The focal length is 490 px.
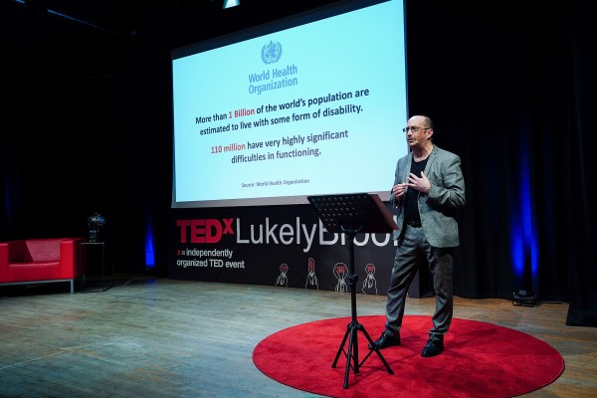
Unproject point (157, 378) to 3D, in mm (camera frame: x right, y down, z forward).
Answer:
(-787, 1004, 2764)

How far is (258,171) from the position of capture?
6.09 m

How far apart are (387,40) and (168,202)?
13.1 ft

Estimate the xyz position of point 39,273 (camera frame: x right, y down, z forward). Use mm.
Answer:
(-3004, 859, 5727)

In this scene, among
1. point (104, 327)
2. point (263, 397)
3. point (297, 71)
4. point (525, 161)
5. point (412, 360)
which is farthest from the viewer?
point (297, 71)

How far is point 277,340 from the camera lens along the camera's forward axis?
3486 millimetres

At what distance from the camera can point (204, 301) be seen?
205 inches

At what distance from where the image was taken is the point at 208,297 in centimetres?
552

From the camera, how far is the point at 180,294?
5.79 m

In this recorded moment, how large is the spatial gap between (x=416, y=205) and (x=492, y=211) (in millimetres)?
2309

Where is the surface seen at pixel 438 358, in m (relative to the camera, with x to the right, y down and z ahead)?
(0.83, 0.95, 2.94)

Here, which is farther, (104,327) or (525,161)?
(525,161)

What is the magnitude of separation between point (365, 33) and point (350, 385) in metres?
3.95

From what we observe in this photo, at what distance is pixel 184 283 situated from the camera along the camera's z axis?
6738 millimetres

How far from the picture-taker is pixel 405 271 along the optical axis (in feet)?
10.3

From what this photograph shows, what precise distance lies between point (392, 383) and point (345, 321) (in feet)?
4.88

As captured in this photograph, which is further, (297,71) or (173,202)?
(173,202)

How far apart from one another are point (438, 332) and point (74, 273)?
4492 mm

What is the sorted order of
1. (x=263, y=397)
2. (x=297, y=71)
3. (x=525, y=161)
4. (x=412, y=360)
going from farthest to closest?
(x=297, y=71) > (x=525, y=161) > (x=412, y=360) > (x=263, y=397)

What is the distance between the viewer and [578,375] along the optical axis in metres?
2.61

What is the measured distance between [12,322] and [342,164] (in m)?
3.52

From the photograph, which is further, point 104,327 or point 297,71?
point 297,71

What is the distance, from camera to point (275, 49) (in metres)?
6.02
